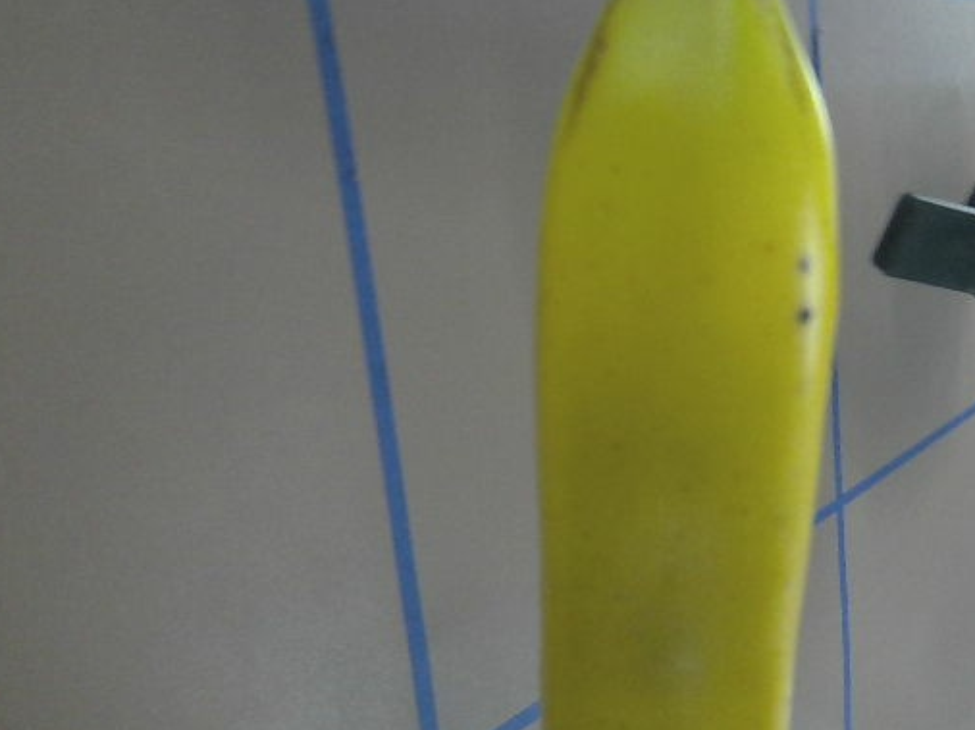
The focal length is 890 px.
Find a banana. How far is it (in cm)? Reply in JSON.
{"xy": [690, 264], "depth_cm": 11.5}
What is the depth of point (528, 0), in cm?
45.0
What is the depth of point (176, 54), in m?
0.33
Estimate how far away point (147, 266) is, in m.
0.33
